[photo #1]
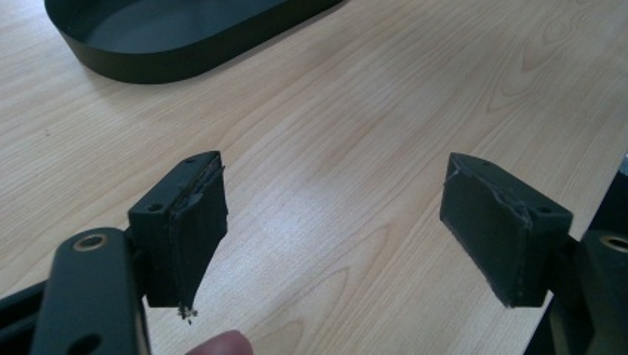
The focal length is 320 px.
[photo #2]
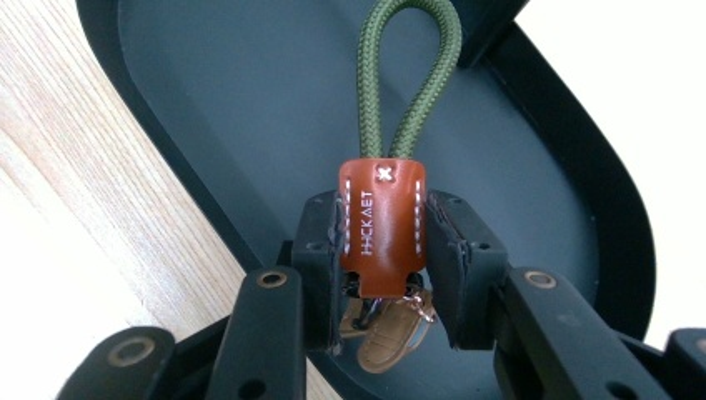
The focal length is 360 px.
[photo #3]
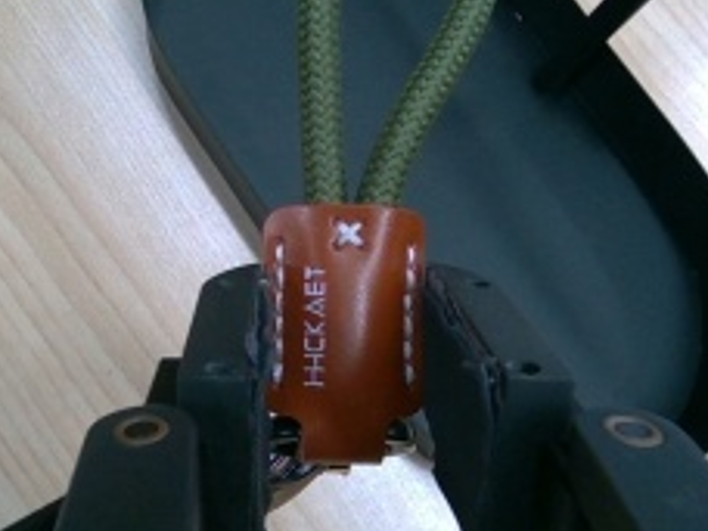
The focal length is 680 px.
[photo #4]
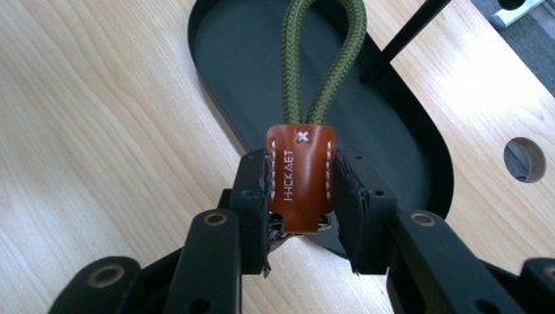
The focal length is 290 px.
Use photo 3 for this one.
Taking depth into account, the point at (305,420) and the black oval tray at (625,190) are 24 cm apart.
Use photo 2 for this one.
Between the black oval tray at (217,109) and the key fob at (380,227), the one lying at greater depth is the black oval tray.
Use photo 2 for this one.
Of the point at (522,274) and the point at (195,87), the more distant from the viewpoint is the point at (195,87).
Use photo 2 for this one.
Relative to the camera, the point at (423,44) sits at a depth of 18 cm.
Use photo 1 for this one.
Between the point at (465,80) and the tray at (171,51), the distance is 24 cm.
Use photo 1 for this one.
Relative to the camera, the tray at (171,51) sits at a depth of 23 cm.
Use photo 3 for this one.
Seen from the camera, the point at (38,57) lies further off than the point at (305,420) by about 17 cm.
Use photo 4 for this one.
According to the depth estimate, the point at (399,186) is 27 cm from the camera.
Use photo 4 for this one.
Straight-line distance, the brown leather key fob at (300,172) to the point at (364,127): 20 cm.
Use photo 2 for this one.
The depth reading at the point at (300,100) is 18 cm.
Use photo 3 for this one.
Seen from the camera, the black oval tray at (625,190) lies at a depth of 30 cm.
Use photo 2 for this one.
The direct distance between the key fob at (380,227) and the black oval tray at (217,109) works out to 12 cm.
